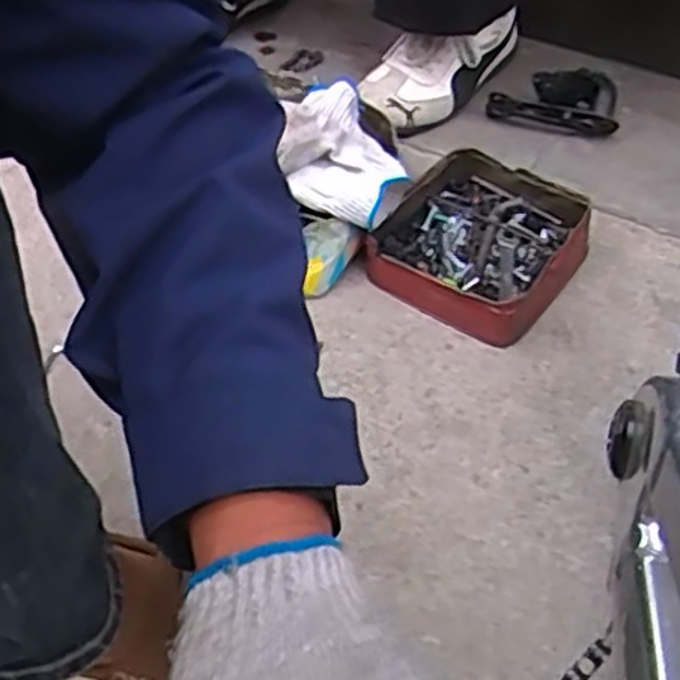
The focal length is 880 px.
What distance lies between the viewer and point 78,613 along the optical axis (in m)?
0.455

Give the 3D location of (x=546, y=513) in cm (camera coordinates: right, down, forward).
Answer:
(14.8, 12.3, 63.1)

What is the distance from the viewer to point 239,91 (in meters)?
0.353

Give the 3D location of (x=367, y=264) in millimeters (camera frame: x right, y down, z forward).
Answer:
(25, -67, 773)

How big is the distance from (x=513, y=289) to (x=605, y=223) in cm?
12.9

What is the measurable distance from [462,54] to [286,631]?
2.516 feet

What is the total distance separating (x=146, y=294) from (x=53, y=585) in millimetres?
173

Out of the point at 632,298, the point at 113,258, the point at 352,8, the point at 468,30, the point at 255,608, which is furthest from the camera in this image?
the point at 352,8

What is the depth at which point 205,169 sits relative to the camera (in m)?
0.333

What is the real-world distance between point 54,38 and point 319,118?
50.3 cm

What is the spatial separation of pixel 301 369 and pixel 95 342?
3.07 inches

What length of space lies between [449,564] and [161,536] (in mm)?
332

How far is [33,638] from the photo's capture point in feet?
1.403

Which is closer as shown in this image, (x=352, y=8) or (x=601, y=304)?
(x=601, y=304)

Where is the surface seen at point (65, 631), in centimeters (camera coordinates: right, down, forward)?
(-13.5, 14.3, 44.7)

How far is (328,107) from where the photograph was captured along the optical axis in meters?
0.787

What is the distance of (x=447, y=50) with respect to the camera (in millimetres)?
907

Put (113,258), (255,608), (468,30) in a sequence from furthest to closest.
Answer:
1. (468,30)
2. (113,258)
3. (255,608)

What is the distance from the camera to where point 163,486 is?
12.43 inches

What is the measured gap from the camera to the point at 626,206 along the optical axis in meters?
0.816

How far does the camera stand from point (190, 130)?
0.338m

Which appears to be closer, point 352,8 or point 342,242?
point 342,242

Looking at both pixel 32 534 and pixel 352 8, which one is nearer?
pixel 32 534
